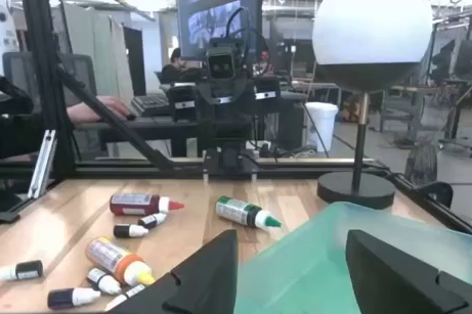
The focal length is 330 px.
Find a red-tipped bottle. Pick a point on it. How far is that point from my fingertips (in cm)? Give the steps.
Where the fingertips would meet: pixel (293, 242), depth ≈ 10.9 cm
Red-tipped bottle: pixel (129, 204), depth ≈ 54.7 cm
Forward = object depth - fingertip depth = 54.7 - 10.9 = 43.8 cm
Right of the fingertips ≈ -22.7 cm
Down from the fingertips ≈ 1.2 cm
Total distance = √(forward² + right² + down²) = √(43.8² + (-22.7)² + 1.2²) = 49.3 cm
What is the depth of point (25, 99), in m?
0.897
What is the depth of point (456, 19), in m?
4.197
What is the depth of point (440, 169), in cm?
377.1
